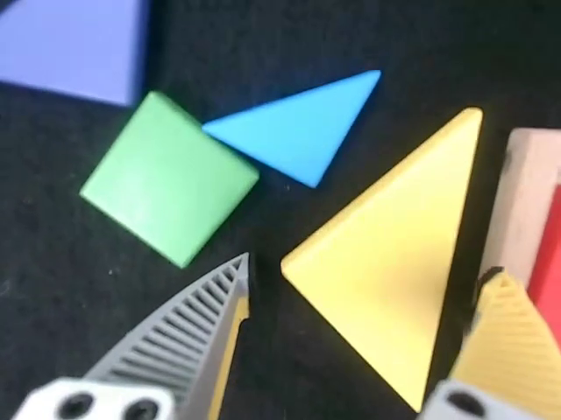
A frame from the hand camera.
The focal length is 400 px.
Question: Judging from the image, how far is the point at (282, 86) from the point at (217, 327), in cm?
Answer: About 6.2 cm.

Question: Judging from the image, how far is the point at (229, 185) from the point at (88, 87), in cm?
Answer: About 4.1 cm.

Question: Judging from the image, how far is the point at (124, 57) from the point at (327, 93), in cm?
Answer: About 4.9 cm.

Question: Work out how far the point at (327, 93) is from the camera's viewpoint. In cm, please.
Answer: 9.8 cm.

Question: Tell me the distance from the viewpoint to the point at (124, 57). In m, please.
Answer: About 0.095 m.

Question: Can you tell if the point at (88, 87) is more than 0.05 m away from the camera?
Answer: yes

